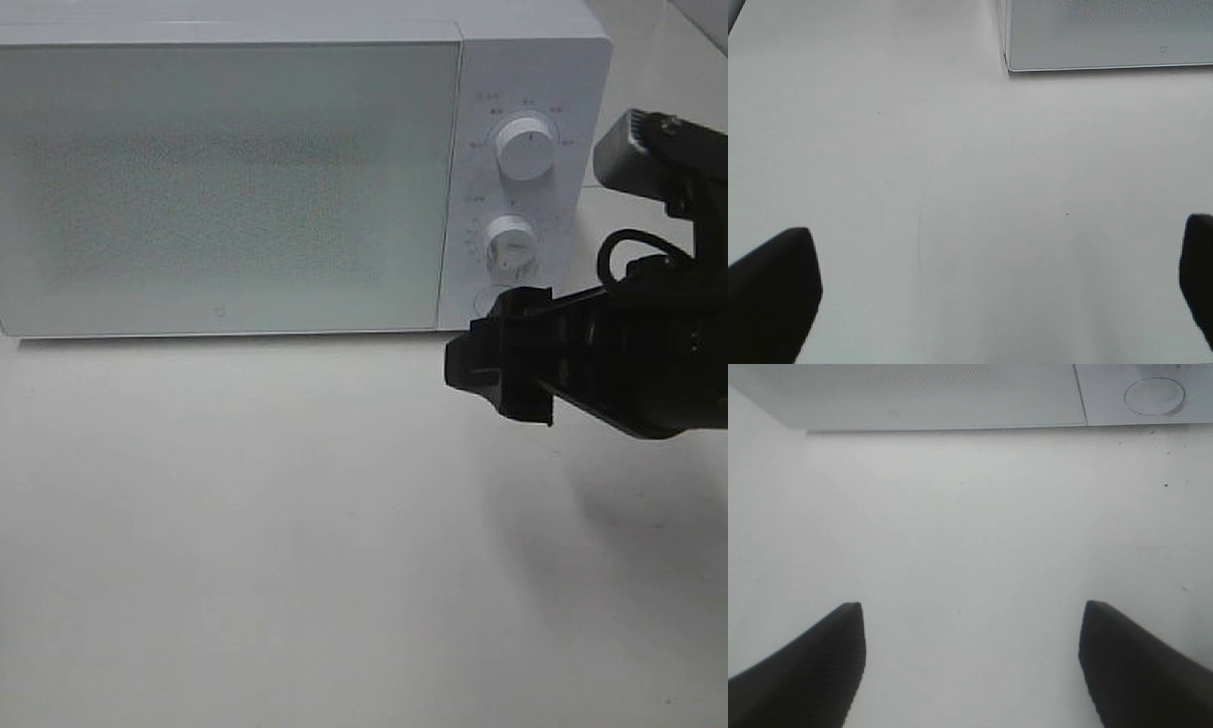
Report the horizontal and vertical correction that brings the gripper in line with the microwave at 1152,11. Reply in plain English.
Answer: Needs 156 mm right and 46 mm up to point at the microwave at 1152,11.
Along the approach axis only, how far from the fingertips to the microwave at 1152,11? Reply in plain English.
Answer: Roughly 380 mm.
